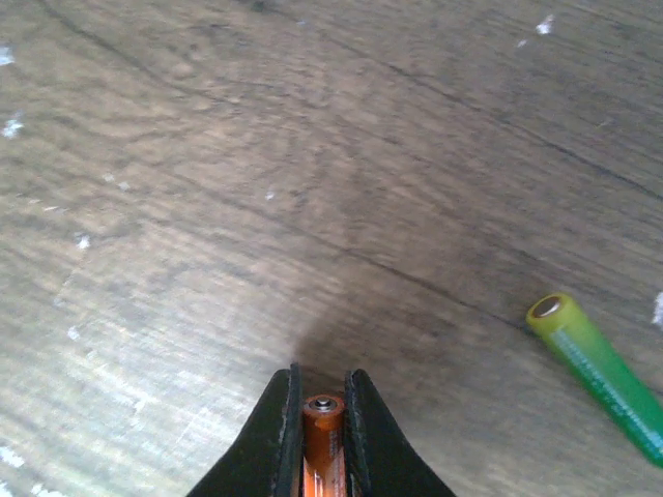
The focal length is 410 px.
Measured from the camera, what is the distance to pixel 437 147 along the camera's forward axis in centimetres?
9.0

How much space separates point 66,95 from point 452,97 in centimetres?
9.1

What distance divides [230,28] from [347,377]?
85 mm

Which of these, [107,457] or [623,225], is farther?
[107,457]

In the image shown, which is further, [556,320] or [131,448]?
[131,448]

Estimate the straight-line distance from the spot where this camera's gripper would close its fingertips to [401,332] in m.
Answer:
0.021

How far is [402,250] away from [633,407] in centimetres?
5.9

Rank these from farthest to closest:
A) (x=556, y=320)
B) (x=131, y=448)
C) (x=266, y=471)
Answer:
(x=131, y=448) → (x=556, y=320) → (x=266, y=471)

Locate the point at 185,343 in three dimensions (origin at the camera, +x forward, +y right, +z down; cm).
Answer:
(10.3, -3.7, 2.4)

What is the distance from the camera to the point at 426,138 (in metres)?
0.090

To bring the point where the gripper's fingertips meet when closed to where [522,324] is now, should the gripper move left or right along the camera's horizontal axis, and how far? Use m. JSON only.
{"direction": "right", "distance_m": 0.043}

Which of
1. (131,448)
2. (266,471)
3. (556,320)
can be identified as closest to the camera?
(266,471)

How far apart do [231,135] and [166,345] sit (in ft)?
0.182

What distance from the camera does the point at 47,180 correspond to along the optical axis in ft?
0.330

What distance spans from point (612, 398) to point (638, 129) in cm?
5.7

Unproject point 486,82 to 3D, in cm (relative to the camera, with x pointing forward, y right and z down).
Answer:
(8.7, 3.4, -3.6)

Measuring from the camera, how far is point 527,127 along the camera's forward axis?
88 mm

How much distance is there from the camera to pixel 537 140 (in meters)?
0.088

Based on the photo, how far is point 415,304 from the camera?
3.75 inches

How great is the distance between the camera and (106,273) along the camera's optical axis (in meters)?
0.102

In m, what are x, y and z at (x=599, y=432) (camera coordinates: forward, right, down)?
(0.095, 0.064, 0.044)

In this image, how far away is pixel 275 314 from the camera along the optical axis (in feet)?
0.325

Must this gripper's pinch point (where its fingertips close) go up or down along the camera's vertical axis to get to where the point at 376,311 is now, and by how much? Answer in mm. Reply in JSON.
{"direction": "up", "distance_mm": 19}

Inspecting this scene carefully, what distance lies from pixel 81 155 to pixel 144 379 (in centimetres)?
5.9

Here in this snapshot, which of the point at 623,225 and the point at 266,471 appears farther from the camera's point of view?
the point at 623,225

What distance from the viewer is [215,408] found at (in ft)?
0.342

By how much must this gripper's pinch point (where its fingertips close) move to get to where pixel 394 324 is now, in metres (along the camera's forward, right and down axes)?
(0.001, 0.014, -0.016)
